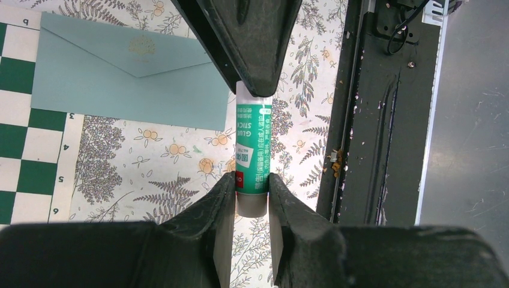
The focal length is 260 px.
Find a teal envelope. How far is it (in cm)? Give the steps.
Pixel: (117, 72)
Edges: (127, 119), (138, 30)
Size in the image = sqrt((138 - 127)**2 + (119 - 30)**2) = 90 px
Actual size ~ 10.8 cm
Distance from the camera = focal length * actual size / size in the image = 260 * 10.8 / 90 = 31.2 cm
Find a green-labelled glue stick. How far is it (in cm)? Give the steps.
Pixel: (253, 106)
Edges: (235, 149), (269, 149)
Size in the image = 269 - 235 = 34 px
Actual size ~ 1.8 cm
Distance from the camera = focal length * actual size / size in the image = 260 * 1.8 / 34 = 13.8 cm
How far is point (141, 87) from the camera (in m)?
0.309
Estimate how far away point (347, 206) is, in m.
0.355
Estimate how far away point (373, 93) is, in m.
0.362
